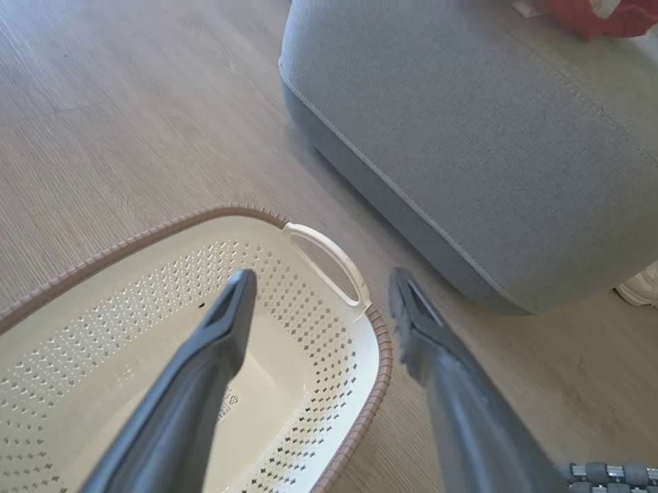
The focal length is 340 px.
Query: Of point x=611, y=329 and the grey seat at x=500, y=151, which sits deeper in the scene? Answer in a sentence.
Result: Point x=611, y=329 is more distant.
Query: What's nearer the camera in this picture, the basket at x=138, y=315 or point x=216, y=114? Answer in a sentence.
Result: The basket at x=138, y=315 is closer.
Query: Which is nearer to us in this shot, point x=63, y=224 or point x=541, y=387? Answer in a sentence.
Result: The closer one is point x=63, y=224.
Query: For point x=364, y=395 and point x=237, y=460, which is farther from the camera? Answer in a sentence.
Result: Point x=237, y=460 is farther.
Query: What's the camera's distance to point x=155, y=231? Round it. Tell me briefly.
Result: Roughly 28 cm.
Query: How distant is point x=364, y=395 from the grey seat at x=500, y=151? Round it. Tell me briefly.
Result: About 30 cm, straight-line.
